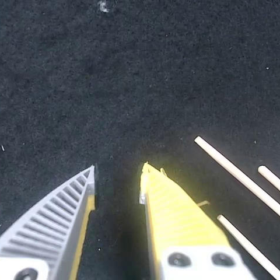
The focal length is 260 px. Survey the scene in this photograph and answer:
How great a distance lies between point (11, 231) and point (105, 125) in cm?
9.4

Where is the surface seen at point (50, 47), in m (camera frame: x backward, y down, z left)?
(-0.173, -0.061, 0.059)

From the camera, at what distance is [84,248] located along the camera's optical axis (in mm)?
151

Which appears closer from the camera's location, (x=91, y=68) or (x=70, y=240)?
(x=70, y=240)

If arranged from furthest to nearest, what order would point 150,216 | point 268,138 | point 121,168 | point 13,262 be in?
point 268,138 → point 121,168 → point 150,216 → point 13,262

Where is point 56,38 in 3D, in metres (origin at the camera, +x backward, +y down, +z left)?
(-0.175, -0.068, 0.056)

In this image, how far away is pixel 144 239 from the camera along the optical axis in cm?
15.9

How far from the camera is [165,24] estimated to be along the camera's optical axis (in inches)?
7.69

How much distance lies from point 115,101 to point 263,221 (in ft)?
0.407

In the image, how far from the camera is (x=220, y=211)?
173mm

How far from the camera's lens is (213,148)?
18.0cm

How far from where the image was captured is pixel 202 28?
0.201m

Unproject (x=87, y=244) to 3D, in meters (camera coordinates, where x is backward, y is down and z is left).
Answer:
(-0.152, 0.060, 0.030)

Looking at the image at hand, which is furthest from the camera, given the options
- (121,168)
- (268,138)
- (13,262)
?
(268,138)

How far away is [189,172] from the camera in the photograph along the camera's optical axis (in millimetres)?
174

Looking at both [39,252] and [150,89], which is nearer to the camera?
[39,252]

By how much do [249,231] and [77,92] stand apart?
141 mm

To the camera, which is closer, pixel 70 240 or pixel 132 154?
pixel 70 240

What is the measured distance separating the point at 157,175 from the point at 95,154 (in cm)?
5.2

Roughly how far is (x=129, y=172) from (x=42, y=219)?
7.9 centimetres

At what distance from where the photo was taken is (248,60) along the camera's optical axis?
0.203m

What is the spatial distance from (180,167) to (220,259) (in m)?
0.097

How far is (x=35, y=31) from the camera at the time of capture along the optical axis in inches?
6.81
